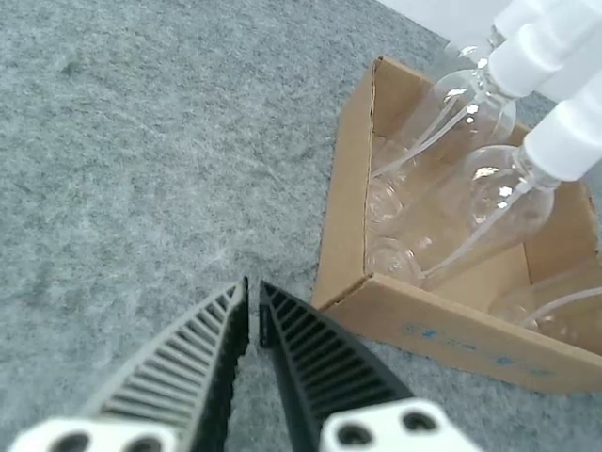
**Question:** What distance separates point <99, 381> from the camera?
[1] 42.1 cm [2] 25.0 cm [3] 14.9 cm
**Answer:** [3]

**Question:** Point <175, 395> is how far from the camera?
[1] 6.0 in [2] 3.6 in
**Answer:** [2]

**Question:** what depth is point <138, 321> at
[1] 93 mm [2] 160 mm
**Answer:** [2]

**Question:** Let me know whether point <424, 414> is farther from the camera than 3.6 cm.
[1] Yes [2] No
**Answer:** [1]

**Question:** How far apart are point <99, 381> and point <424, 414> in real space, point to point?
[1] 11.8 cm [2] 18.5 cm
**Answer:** [1]

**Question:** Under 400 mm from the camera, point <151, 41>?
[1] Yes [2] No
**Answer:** [1]

